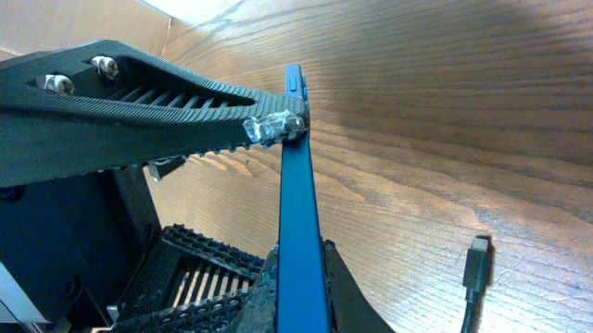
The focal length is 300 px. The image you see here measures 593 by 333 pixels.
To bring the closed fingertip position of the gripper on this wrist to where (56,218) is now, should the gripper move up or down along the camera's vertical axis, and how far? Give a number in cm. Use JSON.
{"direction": "up", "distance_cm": 1.9}

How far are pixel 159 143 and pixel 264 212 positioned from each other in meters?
0.264

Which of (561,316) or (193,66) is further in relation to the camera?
(193,66)

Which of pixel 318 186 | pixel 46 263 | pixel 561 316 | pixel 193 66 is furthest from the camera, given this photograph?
pixel 193 66

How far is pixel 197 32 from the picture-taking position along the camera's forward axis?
0.608 meters

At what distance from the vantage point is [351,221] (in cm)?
24.6

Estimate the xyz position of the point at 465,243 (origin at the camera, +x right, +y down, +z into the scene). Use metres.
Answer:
(0.105, 0.048, 0.183)

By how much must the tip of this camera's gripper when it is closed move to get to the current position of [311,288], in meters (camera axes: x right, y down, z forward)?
(0.004, -0.009, -0.031)

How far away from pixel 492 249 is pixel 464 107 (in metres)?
0.092

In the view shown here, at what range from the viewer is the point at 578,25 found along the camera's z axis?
0.546 feet

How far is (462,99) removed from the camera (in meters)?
0.203

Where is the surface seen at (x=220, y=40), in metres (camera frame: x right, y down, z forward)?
(-0.125, -0.215, 0.515)

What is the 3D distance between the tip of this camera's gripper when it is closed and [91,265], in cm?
7.3

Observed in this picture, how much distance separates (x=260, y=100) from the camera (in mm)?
88

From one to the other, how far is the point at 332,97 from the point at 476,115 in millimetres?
132

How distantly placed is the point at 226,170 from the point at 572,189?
0.344 metres

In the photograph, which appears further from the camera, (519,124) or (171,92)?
(519,124)

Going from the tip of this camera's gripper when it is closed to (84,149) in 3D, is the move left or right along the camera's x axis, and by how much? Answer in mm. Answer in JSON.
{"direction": "left", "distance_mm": 47}

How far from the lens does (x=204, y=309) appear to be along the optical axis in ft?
0.392

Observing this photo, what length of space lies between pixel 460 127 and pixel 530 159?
0.044 m

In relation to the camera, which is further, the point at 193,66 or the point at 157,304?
the point at 193,66

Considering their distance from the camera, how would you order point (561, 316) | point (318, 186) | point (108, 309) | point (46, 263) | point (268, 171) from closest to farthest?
point (46, 263) < point (108, 309) < point (561, 316) < point (318, 186) < point (268, 171)

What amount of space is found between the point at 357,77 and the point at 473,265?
0.178 m

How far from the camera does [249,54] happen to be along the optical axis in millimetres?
431

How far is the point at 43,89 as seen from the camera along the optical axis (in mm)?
66

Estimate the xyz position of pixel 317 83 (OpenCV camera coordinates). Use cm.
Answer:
(2.5, -8.5, 31.4)

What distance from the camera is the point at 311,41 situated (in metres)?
0.336
